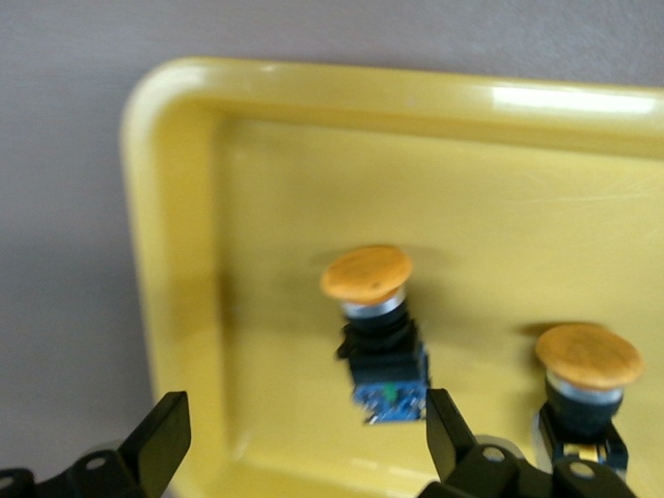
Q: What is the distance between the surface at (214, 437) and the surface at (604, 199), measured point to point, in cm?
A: 24.7 centimeters
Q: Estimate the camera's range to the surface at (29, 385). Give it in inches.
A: 11.0 inches
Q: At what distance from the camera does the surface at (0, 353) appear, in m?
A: 0.273 meters
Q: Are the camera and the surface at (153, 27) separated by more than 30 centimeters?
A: no
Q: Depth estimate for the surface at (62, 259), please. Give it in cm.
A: 23.1 centimeters
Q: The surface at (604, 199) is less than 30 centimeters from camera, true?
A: yes
